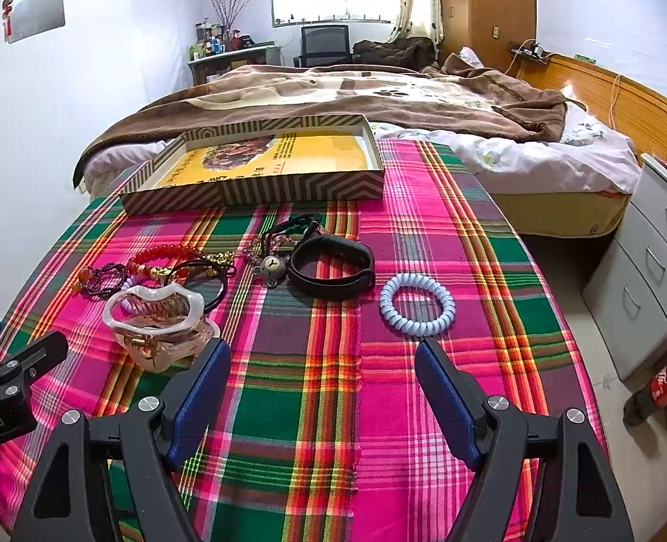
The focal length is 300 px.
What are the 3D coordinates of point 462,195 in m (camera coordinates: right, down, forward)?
(0.152, -0.087, 0.317)

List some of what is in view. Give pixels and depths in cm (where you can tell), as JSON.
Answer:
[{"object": "pale blue coil hair tie", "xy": [417, 305]}, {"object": "cola bottle", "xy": [663, 385]}, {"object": "bed", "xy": [538, 160], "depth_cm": 58.4}, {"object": "table", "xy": [467, 232], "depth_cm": 26.7}]

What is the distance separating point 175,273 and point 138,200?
15.3 cm

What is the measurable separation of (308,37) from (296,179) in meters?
2.62

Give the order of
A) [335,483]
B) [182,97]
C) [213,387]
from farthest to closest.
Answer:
[182,97] → [335,483] → [213,387]

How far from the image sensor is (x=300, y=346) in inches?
7.29

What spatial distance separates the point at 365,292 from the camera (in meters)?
0.22

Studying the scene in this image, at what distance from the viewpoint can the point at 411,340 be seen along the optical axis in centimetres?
18.6

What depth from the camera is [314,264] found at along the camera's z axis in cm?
24.1

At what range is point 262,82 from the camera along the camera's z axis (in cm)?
108.0

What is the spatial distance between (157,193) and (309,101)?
0.73 m

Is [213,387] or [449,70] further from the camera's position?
[449,70]

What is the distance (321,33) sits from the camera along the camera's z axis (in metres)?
1.99

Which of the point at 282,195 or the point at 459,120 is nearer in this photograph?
the point at 282,195

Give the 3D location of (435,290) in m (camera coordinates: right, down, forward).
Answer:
(0.075, 0.014, 0.208)

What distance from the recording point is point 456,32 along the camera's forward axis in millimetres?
1551

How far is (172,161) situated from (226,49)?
8.207ft

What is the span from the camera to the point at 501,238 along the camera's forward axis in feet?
0.85
